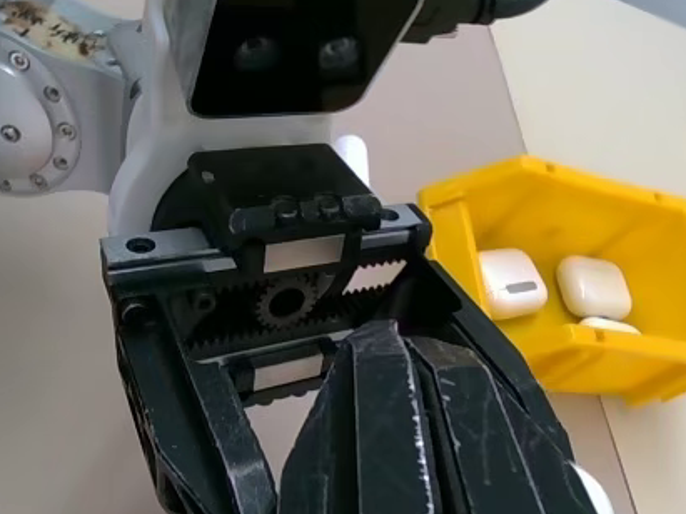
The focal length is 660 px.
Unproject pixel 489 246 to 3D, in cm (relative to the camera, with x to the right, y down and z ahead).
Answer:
(8.8, -0.6, 39.7)

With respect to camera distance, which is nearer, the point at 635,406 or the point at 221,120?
the point at 221,120

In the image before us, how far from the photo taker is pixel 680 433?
1.283 ft

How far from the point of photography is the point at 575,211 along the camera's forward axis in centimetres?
38.2

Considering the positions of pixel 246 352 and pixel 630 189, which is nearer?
pixel 246 352

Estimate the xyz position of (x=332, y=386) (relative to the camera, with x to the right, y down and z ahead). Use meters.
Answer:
(-0.001, 0.015, 0.074)

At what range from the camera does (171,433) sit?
4.15 inches

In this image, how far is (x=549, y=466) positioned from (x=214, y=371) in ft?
0.221

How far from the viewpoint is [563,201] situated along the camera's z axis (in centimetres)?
37.3

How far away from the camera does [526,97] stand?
527mm

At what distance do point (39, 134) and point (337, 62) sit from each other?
11.1 cm

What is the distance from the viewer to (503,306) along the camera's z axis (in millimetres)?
359

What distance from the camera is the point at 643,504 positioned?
0.349m

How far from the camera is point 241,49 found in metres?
0.120

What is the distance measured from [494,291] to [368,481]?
0.310m

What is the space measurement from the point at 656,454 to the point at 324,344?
1.009 ft

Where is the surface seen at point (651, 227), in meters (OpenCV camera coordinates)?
(0.190, -0.018, 0.405)

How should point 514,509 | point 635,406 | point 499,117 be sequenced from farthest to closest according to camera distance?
point 499,117 → point 635,406 → point 514,509

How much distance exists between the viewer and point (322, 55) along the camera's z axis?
130 millimetres

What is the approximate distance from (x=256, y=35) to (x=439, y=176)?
12.43 inches

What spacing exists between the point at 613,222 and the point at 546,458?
0.364 metres

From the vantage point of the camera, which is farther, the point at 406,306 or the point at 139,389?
the point at 406,306

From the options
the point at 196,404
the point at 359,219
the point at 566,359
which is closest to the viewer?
the point at 196,404
